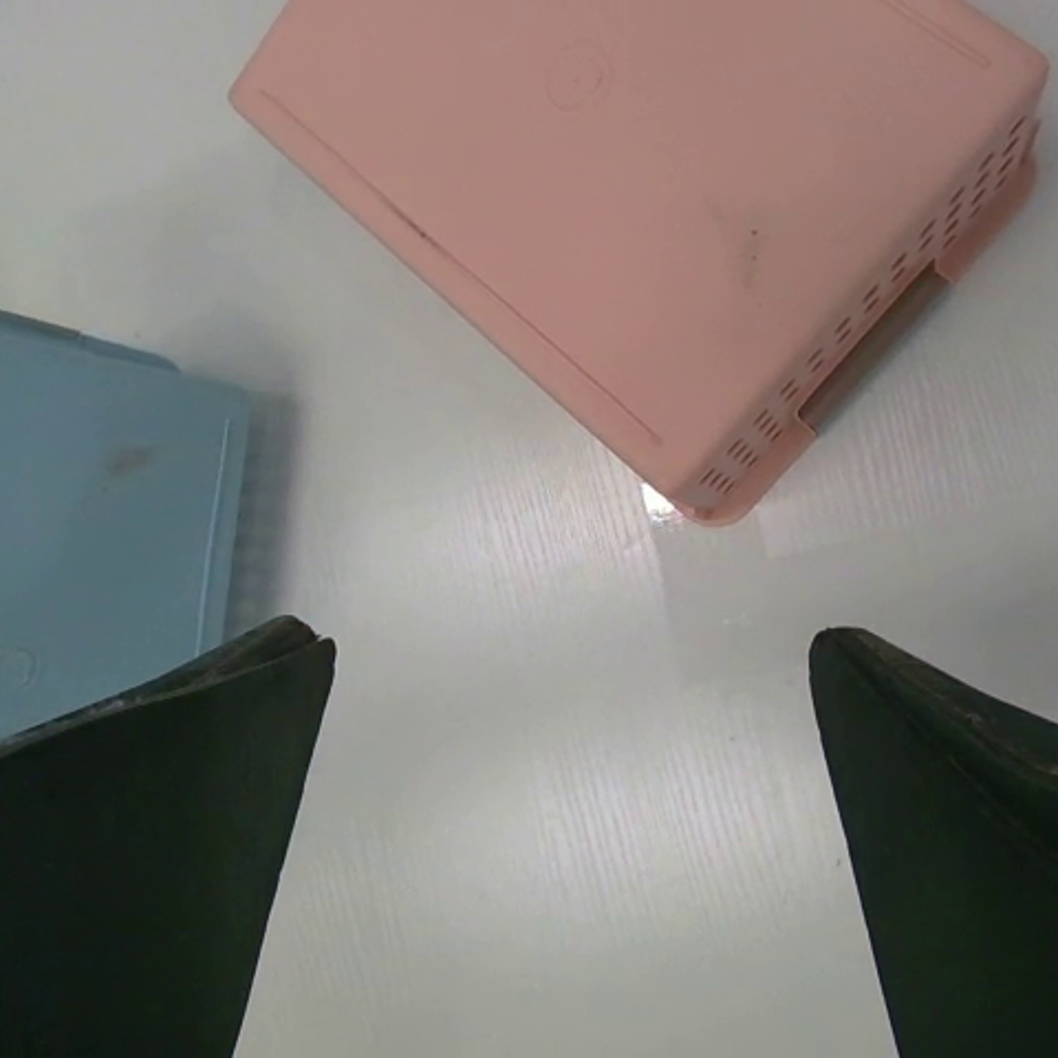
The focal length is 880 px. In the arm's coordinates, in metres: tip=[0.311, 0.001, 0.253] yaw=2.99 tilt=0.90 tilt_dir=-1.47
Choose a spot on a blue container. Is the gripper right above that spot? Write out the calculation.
Blue container: at (36, 505)
Spot straight below the gripper: (748, 577)
Offset right in the picture: about -0.255 m
Offset up in the picture: about 0.029 m
Picture right, in the arm's axes = (cos(yaw), sin(yaw)) = (cos(2.99), sin(2.99)) = (-0.989, 0.151)
Picture up, in the arm's axes = (-sin(yaw), cos(yaw)) = (-0.151, -0.989)
Move = offset right * picture right + offset up * picture up = -0.255 * (-0.989, 0.151) + 0.029 * (-0.151, -0.989) = (0.248, -0.067) m
Target = tip + move = (0.311, 0.001) + (0.248, -0.067) = (0.559, -0.066) m
Length of the move = sqrt(0.248^2 + (-0.067)^2) = 0.257 m
Lined up (within 0.02 m)? 0.257 >= 0.02, so no
